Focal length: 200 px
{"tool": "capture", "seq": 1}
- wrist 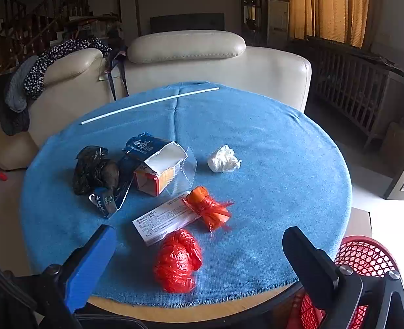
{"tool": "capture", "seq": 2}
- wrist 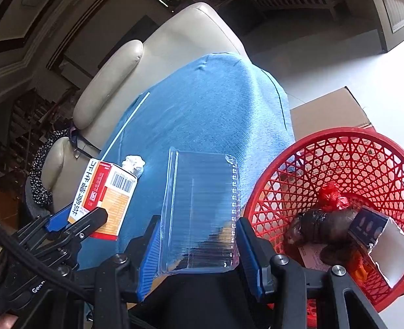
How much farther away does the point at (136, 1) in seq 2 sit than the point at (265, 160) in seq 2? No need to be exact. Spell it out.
Three hundred three centimetres.

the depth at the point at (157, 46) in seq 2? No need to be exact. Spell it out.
Seventy-nine centimetres.

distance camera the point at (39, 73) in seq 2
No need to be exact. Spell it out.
Three hundred forty centimetres.

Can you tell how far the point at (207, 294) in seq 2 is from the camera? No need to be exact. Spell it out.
Twenty-four centimetres.

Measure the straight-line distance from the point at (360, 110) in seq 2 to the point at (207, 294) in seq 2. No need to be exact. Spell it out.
Forty-six centimetres.

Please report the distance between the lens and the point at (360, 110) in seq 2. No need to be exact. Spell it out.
Thirty-three centimetres.

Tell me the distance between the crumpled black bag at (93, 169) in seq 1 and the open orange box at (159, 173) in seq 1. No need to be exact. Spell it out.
Fourteen centimetres.

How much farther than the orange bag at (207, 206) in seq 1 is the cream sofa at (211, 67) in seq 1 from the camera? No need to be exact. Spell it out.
Fifty-four centimetres.

